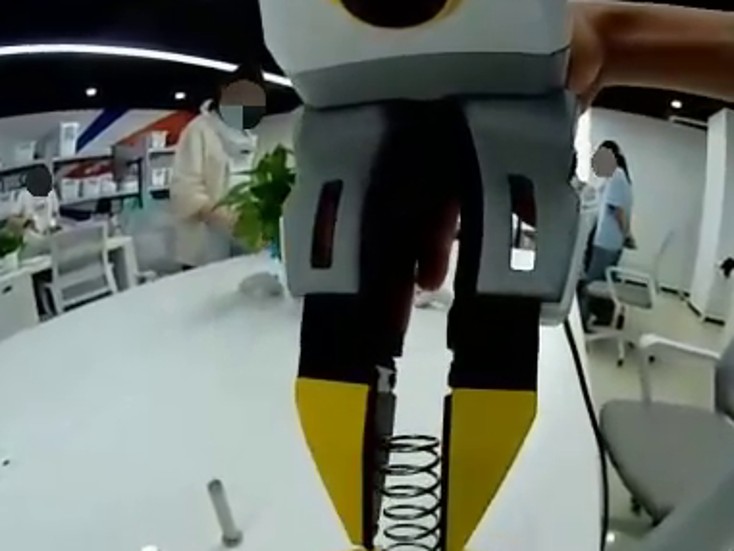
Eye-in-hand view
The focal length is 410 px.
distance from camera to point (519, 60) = 87mm
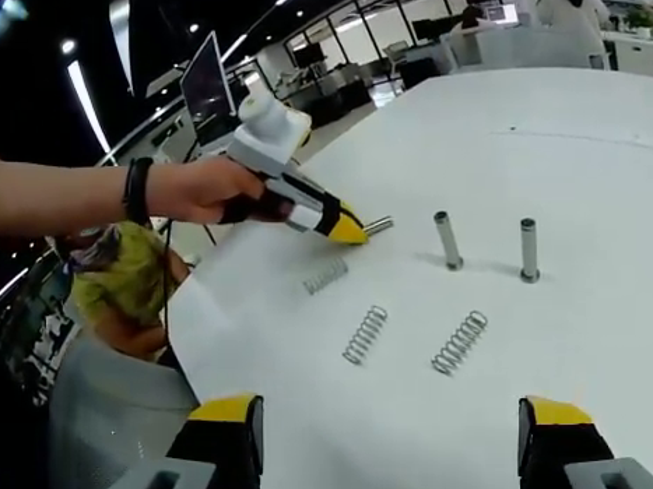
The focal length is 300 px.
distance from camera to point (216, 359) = 332mm
